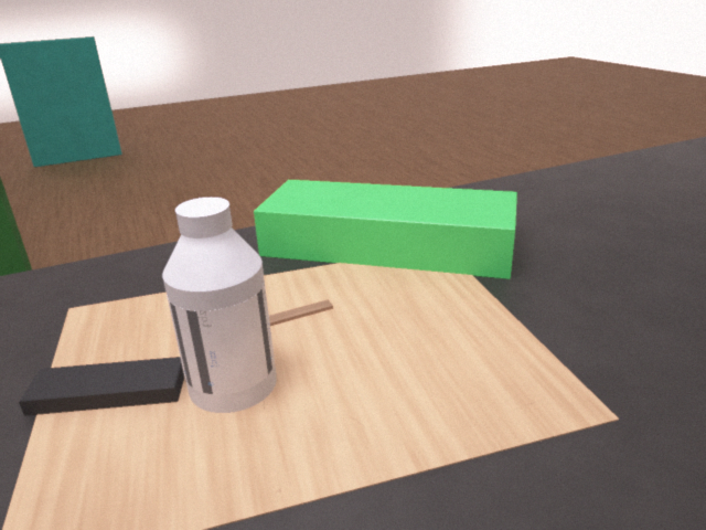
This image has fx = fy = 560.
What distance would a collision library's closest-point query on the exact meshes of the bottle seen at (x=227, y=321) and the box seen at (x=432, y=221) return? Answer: 0.15 m.
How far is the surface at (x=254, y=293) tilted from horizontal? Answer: 89°.
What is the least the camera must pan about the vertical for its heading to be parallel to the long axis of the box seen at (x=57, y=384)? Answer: 86°.
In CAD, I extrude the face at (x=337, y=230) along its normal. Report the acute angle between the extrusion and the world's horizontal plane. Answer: 0°.
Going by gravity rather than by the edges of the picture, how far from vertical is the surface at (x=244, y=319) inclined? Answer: 0°.
